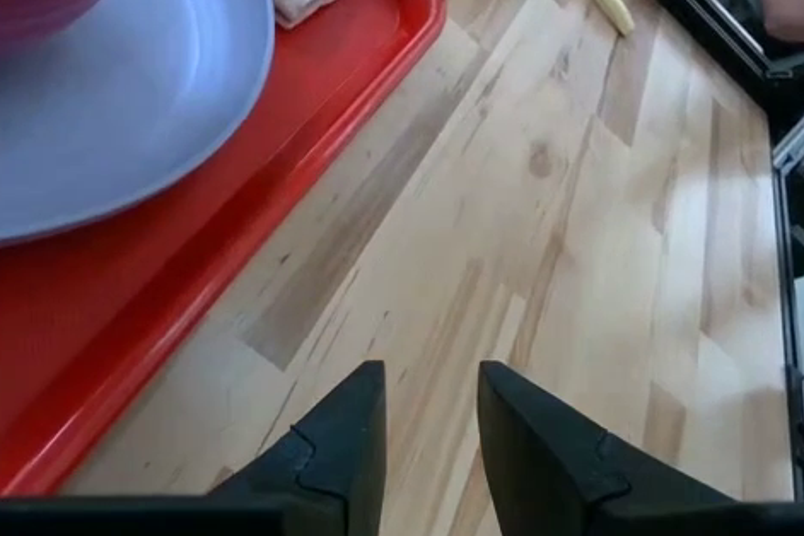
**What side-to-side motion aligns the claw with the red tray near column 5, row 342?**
Relative to the jaws, the side-to-side position of the red tray is 4.9 inches to the left.

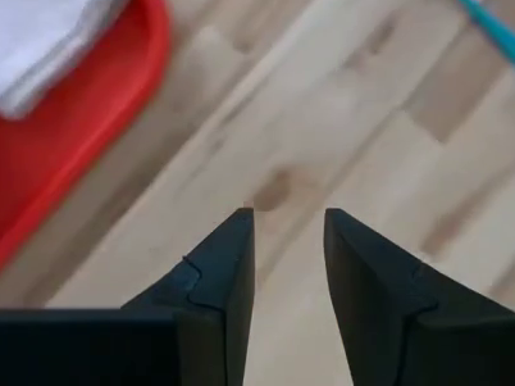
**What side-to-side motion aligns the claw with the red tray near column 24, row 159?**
Relative to the jaws, the side-to-side position of the red tray is 6.5 inches to the left.

